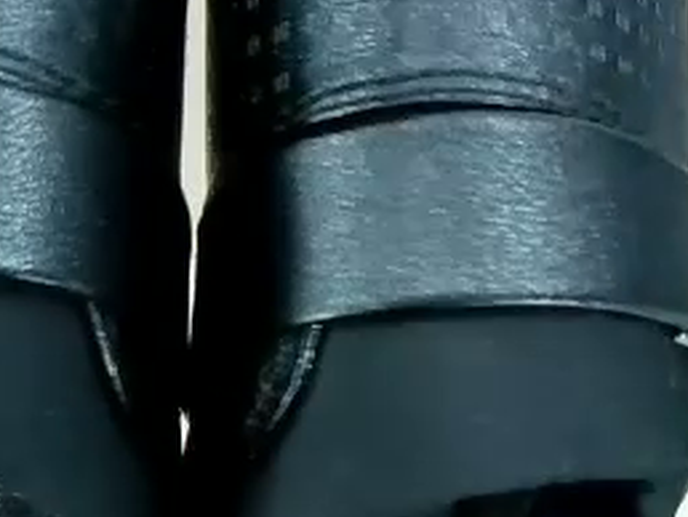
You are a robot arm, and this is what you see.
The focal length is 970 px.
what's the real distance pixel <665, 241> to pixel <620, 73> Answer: My estimate is 20 millimeters.
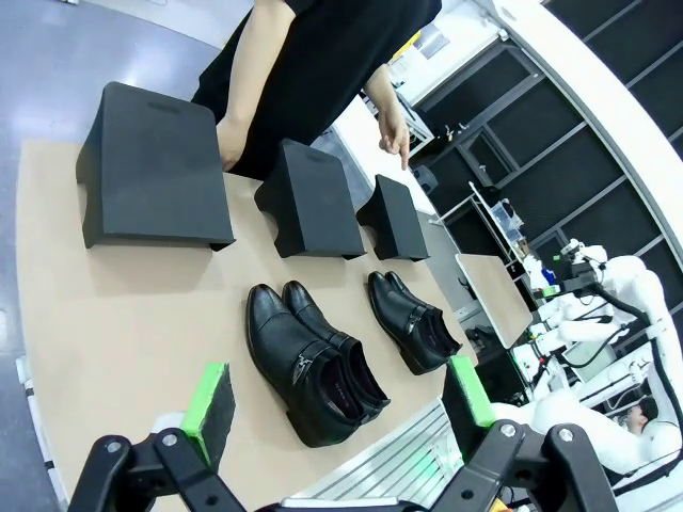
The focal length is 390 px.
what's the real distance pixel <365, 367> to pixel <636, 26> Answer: My estimate is 4995 millimeters.
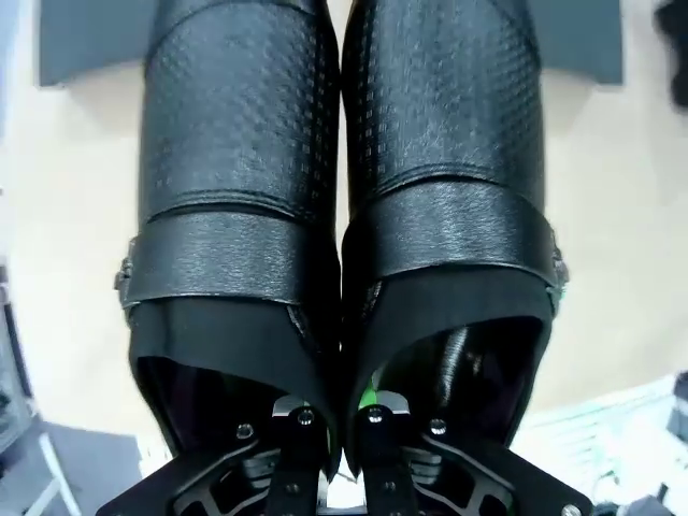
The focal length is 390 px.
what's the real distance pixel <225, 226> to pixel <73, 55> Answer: My estimate is 321 millimeters.
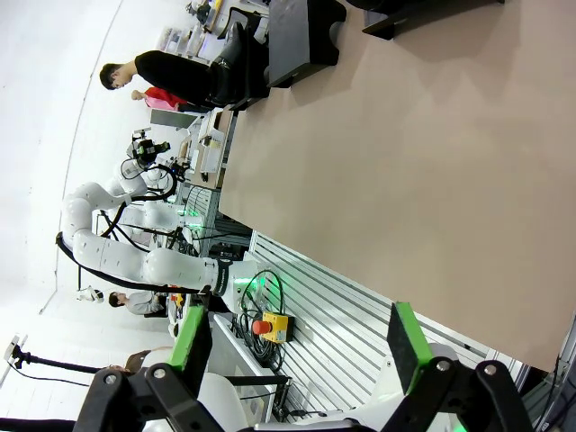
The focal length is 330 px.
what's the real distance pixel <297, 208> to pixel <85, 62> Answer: My estimate is 5221 millimeters.
